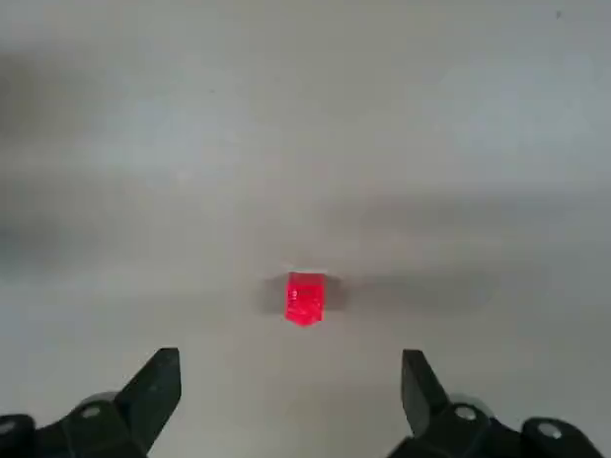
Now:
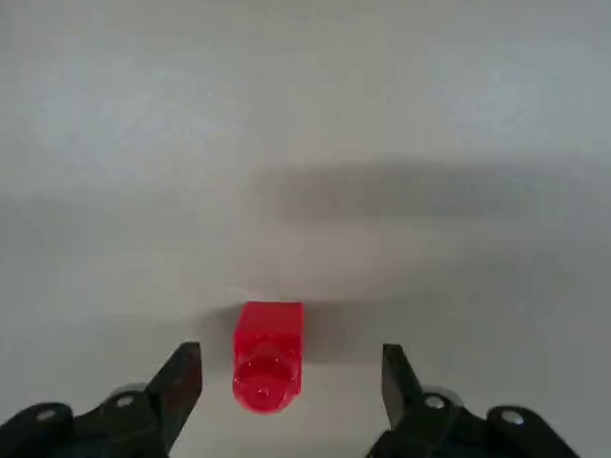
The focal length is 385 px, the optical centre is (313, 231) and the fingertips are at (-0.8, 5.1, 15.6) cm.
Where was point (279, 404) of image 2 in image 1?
[314, 319]
